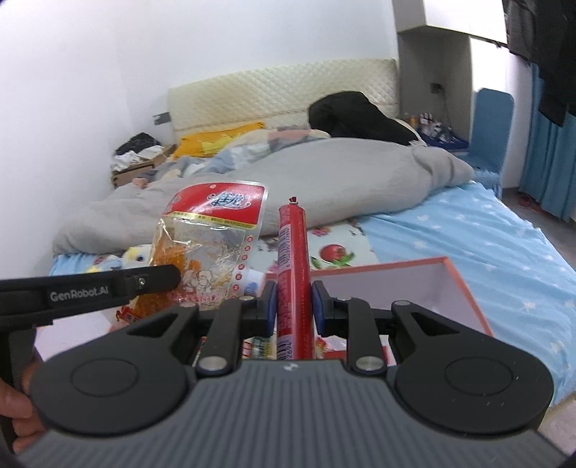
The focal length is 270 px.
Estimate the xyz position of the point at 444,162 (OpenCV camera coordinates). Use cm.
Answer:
(53.7, -21.3, 82.4)

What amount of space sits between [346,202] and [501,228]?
0.50 meters

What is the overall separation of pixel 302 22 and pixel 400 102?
0.99 m

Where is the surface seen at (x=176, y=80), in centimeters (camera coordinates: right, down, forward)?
(-95.3, -116.7, 181.9)

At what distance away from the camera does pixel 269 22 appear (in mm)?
1611

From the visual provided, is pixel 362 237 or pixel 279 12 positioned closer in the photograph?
pixel 362 237

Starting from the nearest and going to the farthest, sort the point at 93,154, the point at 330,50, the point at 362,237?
the point at 362,237, the point at 93,154, the point at 330,50

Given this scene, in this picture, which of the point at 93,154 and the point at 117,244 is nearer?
the point at 117,244

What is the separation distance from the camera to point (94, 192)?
1.52 metres

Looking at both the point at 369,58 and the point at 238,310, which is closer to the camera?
the point at 238,310

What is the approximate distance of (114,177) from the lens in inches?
67.62

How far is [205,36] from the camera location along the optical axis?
1651 mm

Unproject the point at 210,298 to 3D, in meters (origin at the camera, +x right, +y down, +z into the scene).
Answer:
(-0.061, 0.056, 0.186)

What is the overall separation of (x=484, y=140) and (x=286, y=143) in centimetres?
137.9

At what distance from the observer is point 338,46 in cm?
169.7

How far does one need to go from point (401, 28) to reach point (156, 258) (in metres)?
2.15

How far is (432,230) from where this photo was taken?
0.67m

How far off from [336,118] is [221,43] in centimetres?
126.5

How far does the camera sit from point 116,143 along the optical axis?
1784mm

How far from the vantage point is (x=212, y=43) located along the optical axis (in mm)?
1681

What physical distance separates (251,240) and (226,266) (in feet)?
0.10

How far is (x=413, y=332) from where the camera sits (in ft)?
0.22

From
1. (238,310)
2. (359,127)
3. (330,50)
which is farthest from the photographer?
(330,50)
